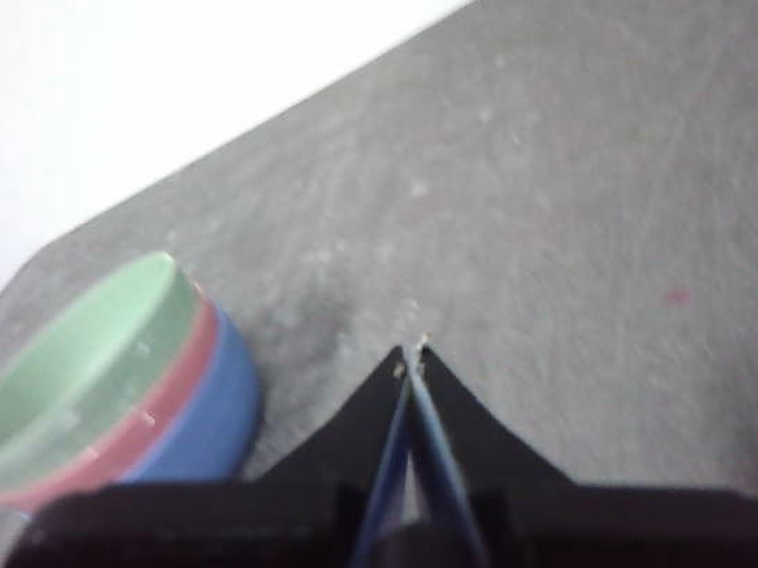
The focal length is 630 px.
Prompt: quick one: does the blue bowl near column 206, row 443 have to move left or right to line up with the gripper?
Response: right

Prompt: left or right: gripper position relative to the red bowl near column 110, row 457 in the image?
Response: right

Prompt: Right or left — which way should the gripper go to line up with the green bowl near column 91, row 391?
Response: left

